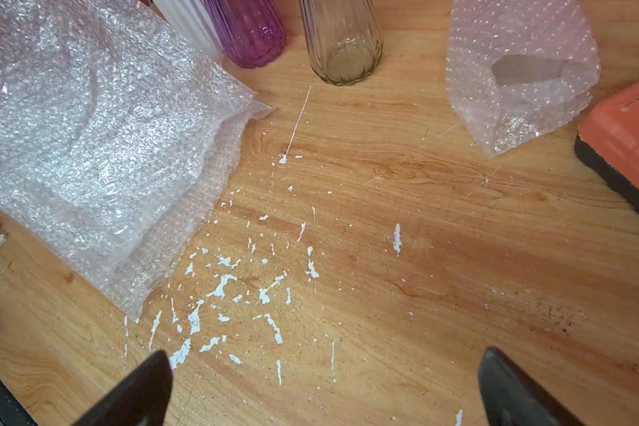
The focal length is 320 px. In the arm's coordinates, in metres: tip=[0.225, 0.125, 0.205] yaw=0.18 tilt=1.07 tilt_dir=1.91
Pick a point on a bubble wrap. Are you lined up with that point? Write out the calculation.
Bubble wrap: pixel (52, 97)
Going straight down, the gripper lands at: (394, 394)
Offset right in the picture ≈ -0.311 m
Offset up in the picture ≈ 0.241 m
Picture right, in the arm's axes = (cos(yaw), sin(yaw)) = (cos(0.18), sin(0.18)) = (0.984, 0.179)
Picture up, in the arm's axes = (-sin(yaw), cos(yaw)) = (-0.179, 0.984)
Move = offset right × picture right + offset up × picture up = -0.311 × (0.984, 0.179) + 0.241 × (-0.179, 0.984) = (-0.349, 0.181) m
New position = tip + move = (0.225, 0.125) + (-0.349, 0.181) = (-0.124, 0.306) m
Length of the move = √((-0.349)² + 0.181²) = 0.393 m
Lined up (within 0.02 m)? 0.393 ≥ 0.02, so no
